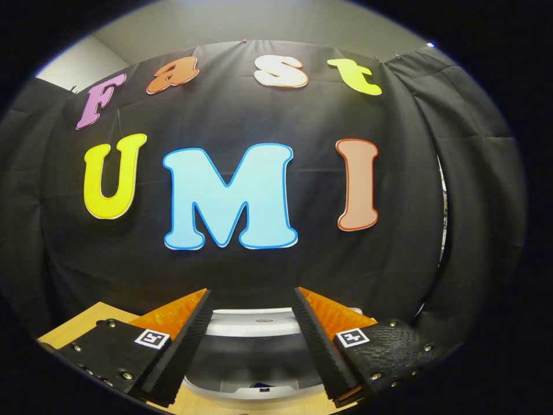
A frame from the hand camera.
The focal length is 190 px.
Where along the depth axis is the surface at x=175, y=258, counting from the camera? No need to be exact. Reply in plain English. Measured from the camera, the surface at x=175, y=258 is 0.43 metres away.
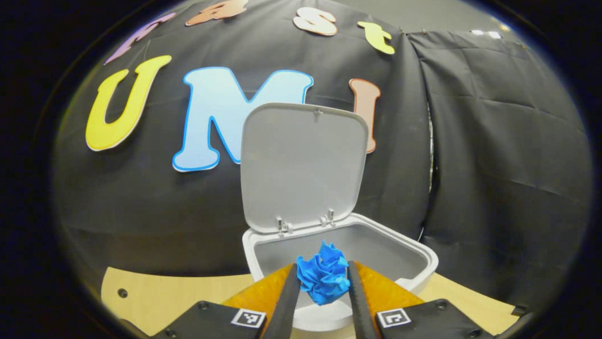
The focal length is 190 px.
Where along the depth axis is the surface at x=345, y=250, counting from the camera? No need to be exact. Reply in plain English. Measured from the camera, the surface at x=345, y=250 is 0.32 metres away.
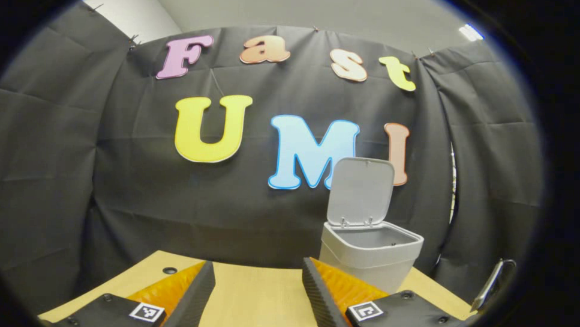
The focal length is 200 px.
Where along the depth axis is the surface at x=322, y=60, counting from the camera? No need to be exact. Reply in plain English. Measured from the camera, the surface at x=322, y=60 is 0.81 metres away.
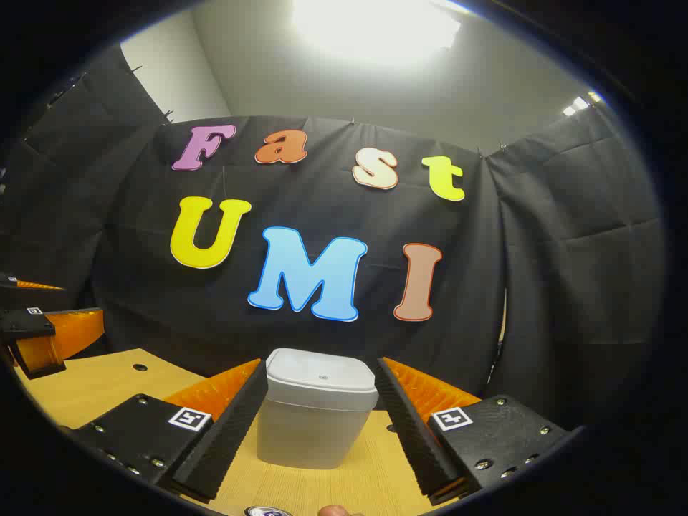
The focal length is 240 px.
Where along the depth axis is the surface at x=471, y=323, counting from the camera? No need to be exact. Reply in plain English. Measured from the camera, the surface at x=471, y=323 is 0.71 metres away.
